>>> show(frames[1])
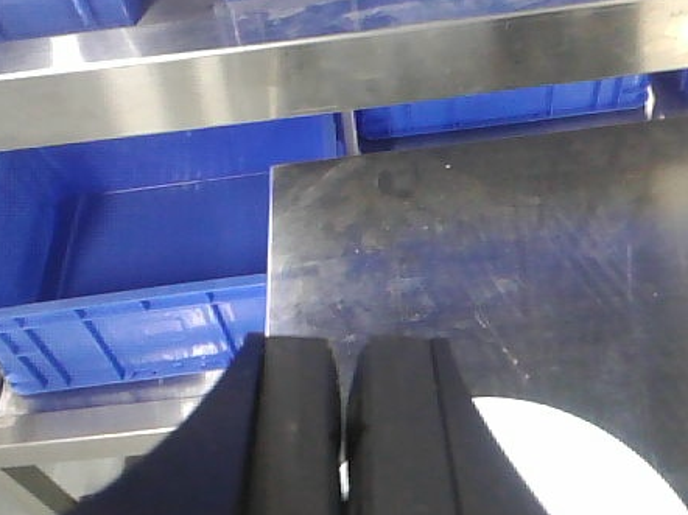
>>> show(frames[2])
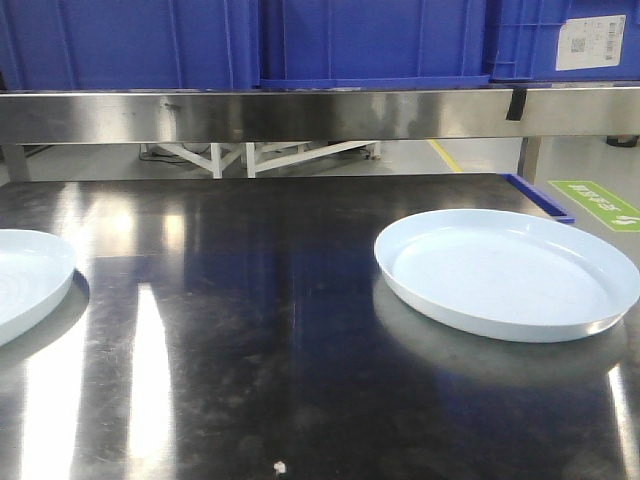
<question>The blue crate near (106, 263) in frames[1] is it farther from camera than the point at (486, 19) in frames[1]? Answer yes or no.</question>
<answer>yes</answer>
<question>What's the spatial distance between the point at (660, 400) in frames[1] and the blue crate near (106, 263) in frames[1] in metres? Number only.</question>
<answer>0.811</answer>
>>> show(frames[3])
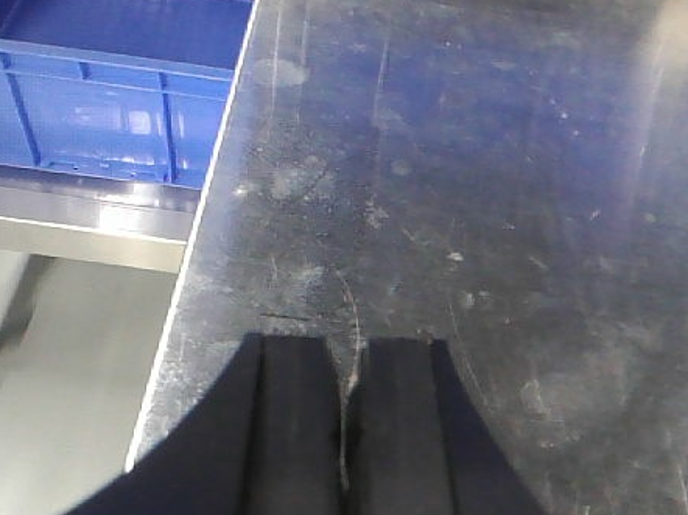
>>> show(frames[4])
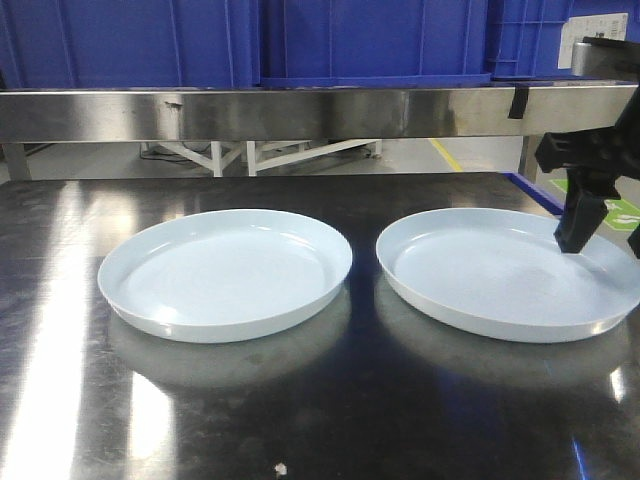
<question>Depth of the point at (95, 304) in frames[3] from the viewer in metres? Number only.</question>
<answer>1.166</answer>
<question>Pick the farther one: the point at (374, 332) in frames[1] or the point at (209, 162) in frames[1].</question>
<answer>point at (209, 162) in frames[1]</answer>
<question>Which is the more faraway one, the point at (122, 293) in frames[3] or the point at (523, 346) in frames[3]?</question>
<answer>point at (122, 293) in frames[3]</answer>
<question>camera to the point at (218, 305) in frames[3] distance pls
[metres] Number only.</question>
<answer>0.265</answer>
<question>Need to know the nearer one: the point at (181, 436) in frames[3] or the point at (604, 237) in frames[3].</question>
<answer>point at (181, 436) in frames[3]</answer>
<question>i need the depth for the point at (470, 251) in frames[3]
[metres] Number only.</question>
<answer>0.286</answer>
